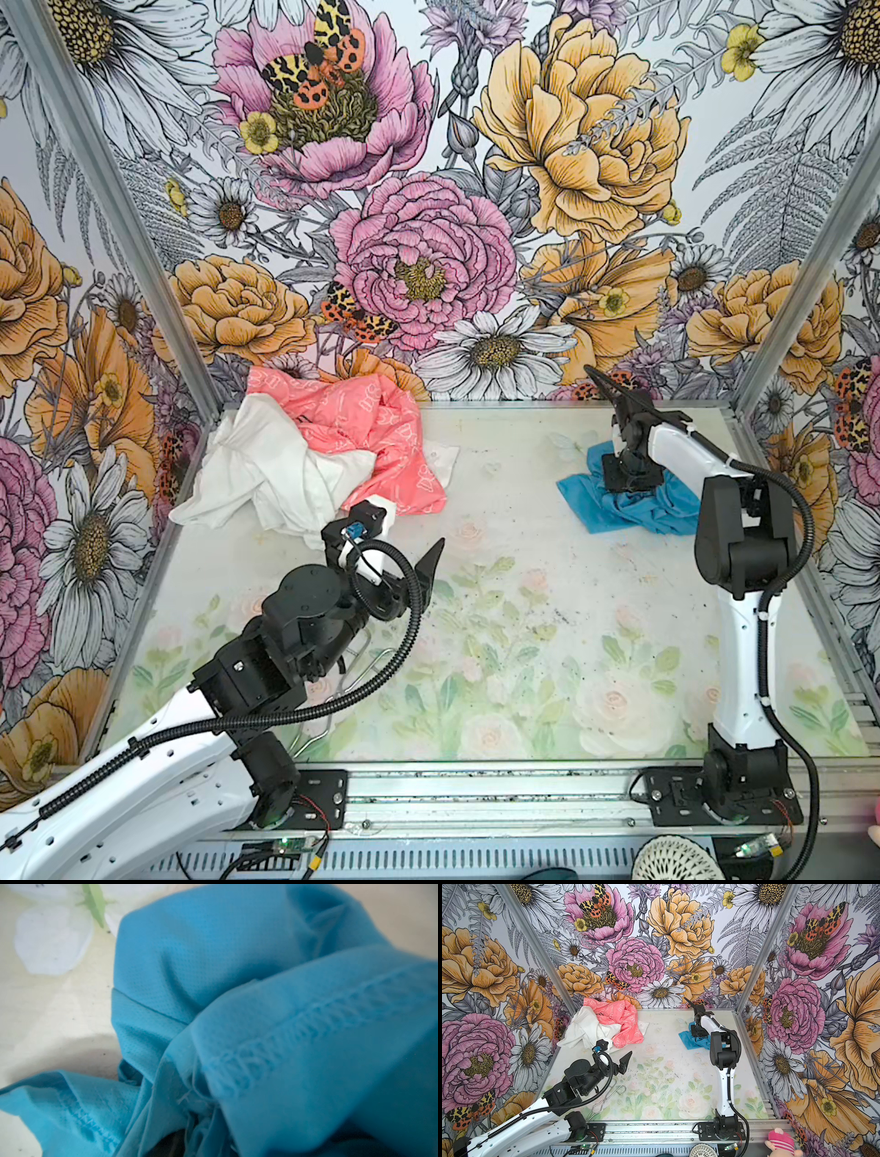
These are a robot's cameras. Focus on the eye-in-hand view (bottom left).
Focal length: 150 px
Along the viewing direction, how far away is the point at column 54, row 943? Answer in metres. 0.082 m
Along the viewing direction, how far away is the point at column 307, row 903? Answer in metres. 0.072 m
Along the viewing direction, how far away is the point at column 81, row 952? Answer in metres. 0.084 m
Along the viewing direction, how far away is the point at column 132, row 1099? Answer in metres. 0.082 m
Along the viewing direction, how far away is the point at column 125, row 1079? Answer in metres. 0.089 m
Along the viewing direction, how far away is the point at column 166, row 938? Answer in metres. 0.068 m
